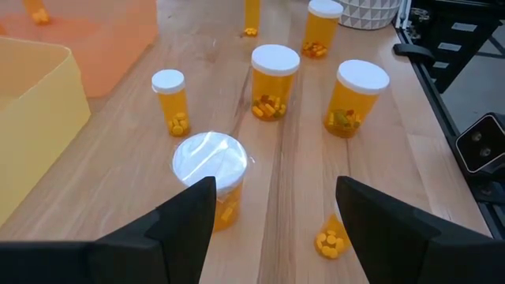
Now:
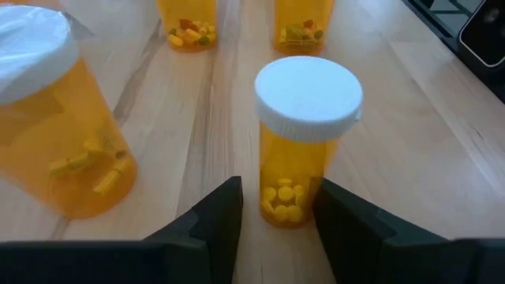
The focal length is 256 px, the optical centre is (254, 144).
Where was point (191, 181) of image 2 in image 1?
[270, 220]
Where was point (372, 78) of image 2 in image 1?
[388, 164]
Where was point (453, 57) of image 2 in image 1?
[450, 155]
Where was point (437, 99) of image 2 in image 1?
[429, 188]
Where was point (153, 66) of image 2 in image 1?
[242, 129]
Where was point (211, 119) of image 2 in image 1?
[281, 179]
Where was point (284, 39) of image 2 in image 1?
[332, 123]
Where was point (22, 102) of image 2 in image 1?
[231, 192]
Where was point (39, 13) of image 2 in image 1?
[230, 142]
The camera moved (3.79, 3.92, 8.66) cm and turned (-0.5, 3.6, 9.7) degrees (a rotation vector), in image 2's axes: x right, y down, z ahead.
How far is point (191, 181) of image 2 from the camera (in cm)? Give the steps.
Match in image 1: (270, 220)
Lens distortion: small
With the camera's turn undone = (270, 220) rotated by (0.5, -3.6, -9.7) degrees = (266, 215)
Disparity in x = 266 - 191 = 75 px
Pixels from centre = 266 - 254 = 12 px
Depth = (focal length · move right - pixels from centre · move ahead) / disparity = (256 · 3.79 - 12 · 8.66) / 75 = (970.24 - 103.92) / 75 = 866.32 / 75 = 11.6 cm
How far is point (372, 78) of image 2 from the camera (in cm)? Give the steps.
Match in image 1: (388, 164)
Lens distortion: small
With the camera's turn undone = (388, 164) rotated by (0.5, -3.6, -9.7) degrees = (369, 140)
Disparity in y = 140 - 78 = 62 px
Pixels from centre = 140 - 144 = -4 px
Depth = (focal length · move down - pixels from centre · move ahead) / disparity = (256 · 3.92 - (-4) · 8.66) / 62 = (1003.52 - (-34.64)) / 62 = 1038.16 / 62 = 16.7 cm
